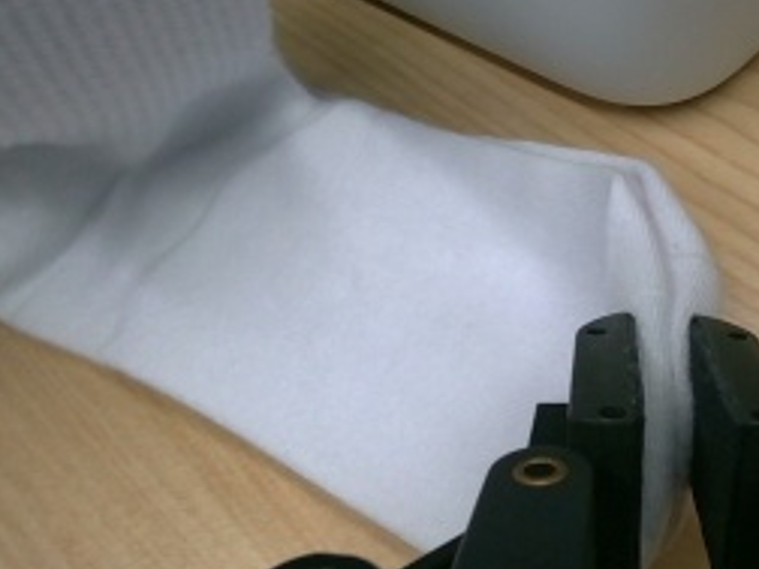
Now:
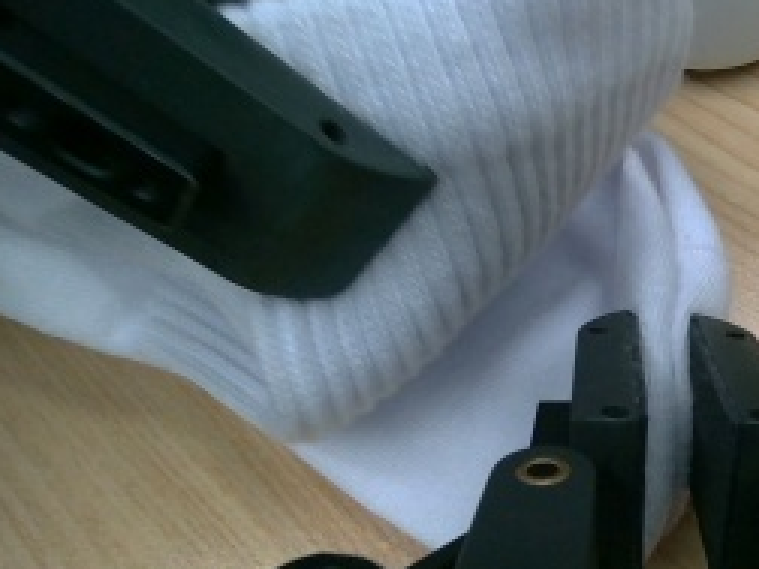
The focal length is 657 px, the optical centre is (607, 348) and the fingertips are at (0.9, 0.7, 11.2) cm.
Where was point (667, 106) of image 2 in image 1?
[613, 141]
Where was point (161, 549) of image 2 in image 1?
[131, 568]
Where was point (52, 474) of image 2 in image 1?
[32, 498]
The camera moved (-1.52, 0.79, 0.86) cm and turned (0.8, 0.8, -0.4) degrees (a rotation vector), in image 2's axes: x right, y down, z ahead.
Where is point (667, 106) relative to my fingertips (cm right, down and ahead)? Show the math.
Match in image 1: (613, 141)
Lens distortion: small
Without the rotation = (613, 141) rotated by (-0.8, -0.8, 0.4) degrees = (605, 151)
Disparity in x = 605 - 667 = -62 px
Pixels from centre = 605 - 607 = -2 px
Depth = (focal length * move right - pixels from centre * move ahead) / disparity = (657 * (-1.52) - (-2) * 0.86) / (-62) = (-998.64 - (-1.72)) / (-62) = -996.92 / (-62) = 16.1 cm
Right of the camera = (x - centre x) * depth / focal length = (667 - 607) * 16.1 / 657 = 1.5 cm
Down from the camera = (y - centre y) * depth / focal length = (106 - 348) * 16.1 / 657 = -5.9 cm
Offset = (right, down, depth) - fingertips = (1.5, -5.9, 16.1) - (0.9, 0.7, 11.2) = (0.6, -6.6, 4.9) cm
Between the fingers? no
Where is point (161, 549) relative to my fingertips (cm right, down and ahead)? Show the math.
Match in image 1: (131, 568)
Lens distortion: small
Without the rotation = (131, 568) rotated by (-0.8, -0.8, 0.4) degrees = (113, 577)
Disparity in x = 113 - 161 = -48 px
Pixels from centre = 113 - 607 = -494 px
Depth = (focal length * move right - pixels from centre * move ahead) / disparity = (657 * (-1.52) - (-494) * 0.86) / (-48) = (-998.64 - (-424.84)) / (-48) = -573.8 / (-48) = 12.0 cm
Right of the camera = (x - centre x) * depth / focal length = (161 - 607) * 12.0 / 657 = -8.1 cm
Down from the camera = (y - centre y) * depth / focal length = (549 - 348) * 12.0 / 657 = 3.7 cm
Offset = (right, down, depth) - fingertips = (-8.1, 3.7, 12.0) - (0.9, 0.7, 11.2) = (-9.0, 3.0, 0.8) cm
Between the fingers? no
